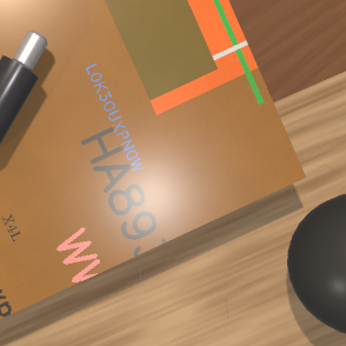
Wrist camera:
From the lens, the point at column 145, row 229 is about 19.5 centimetres away.
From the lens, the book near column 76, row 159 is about 19.2 centimetres away.
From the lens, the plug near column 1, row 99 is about 17.3 centimetres away.
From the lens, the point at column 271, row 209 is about 22.5 centimetres away.
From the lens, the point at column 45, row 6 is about 19.1 centimetres away.
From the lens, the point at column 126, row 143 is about 19.5 centimetres away.
